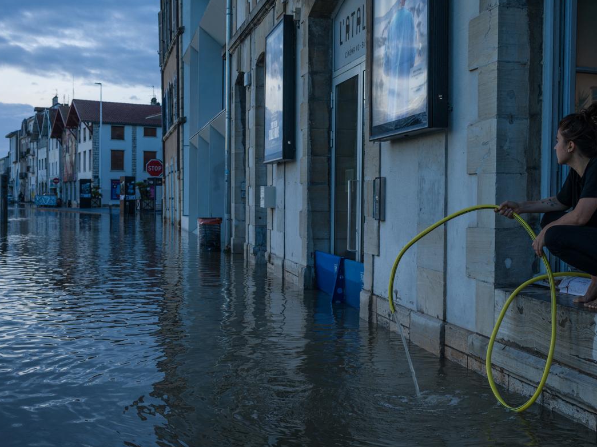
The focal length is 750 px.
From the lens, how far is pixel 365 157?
8.82 metres

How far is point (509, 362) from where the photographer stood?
5250mm

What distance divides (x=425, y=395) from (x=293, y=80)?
7.90 metres

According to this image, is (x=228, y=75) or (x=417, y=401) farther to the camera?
(x=228, y=75)

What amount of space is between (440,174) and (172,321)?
3345 mm

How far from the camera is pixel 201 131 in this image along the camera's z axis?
25.6m

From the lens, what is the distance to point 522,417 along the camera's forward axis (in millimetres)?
4615

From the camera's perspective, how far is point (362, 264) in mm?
9611

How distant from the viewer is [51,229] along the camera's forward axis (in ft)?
92.8

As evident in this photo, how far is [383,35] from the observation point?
7.87 metres

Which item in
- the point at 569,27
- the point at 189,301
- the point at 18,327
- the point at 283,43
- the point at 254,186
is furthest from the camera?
the point at 254,186

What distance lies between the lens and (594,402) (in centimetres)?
426

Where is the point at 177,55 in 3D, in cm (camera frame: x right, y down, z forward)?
(-497, -691, 3080)

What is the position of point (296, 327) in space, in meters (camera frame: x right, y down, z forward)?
(-0.02, 1.09, 7.82)

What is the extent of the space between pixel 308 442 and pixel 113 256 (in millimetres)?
12978

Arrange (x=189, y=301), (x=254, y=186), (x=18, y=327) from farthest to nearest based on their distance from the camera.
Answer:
(x=254, y=186), (x=189, y=301), (x=18, y=327)

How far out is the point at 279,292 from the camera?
10.9 meters

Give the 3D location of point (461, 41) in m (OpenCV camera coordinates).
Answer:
(1.39, -1.56, 6.37)

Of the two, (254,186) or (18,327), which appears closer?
(18,327)

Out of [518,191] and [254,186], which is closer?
[518,191]

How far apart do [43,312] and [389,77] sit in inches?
183

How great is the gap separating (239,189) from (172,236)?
7755 millimetres

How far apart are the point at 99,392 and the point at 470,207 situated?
2.86 m
